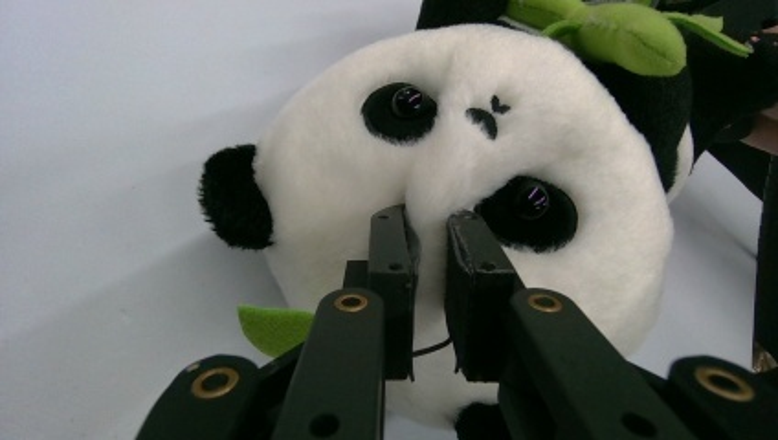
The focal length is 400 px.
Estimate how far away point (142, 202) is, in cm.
14.7
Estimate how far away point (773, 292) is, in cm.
32.6
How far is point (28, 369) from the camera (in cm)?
11.1
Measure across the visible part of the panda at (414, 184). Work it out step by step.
Physical size ~ 15.6 cm
Endpoints: (202, 179), (665, 191)
Apparent size = sqrt((665 - 202)**2 + (191 - 179)**2) = 463 px
